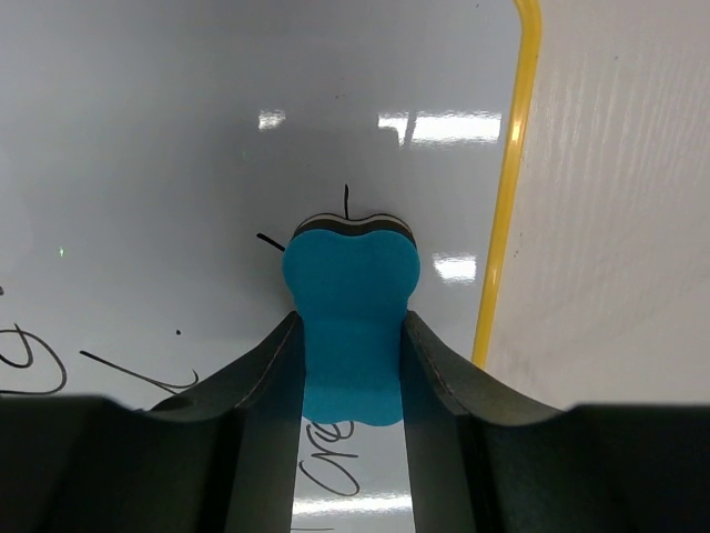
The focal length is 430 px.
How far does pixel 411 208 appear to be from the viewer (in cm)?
14.7

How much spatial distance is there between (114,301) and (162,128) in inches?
2.52

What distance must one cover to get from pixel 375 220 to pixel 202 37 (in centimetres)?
7.3

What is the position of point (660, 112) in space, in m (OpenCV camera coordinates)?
(0.100, -0.052, 0.140)

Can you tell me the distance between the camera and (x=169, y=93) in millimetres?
128

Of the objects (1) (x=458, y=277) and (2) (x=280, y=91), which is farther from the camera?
(1) (x=458, y=277)

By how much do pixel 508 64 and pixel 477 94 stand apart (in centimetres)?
1.2

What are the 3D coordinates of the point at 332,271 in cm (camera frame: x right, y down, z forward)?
(-0.7, 0.0, 12.3)

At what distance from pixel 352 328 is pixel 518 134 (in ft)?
0.27

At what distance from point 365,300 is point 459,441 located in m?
0.07

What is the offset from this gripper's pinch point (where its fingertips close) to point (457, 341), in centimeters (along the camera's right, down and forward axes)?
(4.1, 1.0, 2.1)

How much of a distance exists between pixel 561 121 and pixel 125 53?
13.5 cm

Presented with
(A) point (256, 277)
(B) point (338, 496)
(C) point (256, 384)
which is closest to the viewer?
(C) point (256, 384)

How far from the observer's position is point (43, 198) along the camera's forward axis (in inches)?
5.39

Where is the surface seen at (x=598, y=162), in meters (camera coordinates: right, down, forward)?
(0.082, -0.037, 0.146)

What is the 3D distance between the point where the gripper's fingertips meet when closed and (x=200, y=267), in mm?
56

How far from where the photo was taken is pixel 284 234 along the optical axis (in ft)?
0.48

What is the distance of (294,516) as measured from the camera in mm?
203

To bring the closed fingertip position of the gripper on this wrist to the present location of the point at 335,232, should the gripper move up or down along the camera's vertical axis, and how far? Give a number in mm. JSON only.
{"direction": "up", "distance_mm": 28}

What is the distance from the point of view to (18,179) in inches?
5.28

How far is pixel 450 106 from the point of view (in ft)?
0.44

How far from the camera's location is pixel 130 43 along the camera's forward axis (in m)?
0.12

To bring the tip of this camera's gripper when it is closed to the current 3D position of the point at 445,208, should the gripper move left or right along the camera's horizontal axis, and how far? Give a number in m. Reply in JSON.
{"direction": "right", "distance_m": 0.032}

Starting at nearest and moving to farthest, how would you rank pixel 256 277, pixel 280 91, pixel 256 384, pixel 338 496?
pixel 256 384 < pixel 280 91 < pixel 256 277 < pixel 338 496

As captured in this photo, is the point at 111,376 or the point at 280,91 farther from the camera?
the point at 111,376

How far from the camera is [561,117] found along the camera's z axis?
13.9 centimetres

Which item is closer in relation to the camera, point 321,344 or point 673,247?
point 321,344
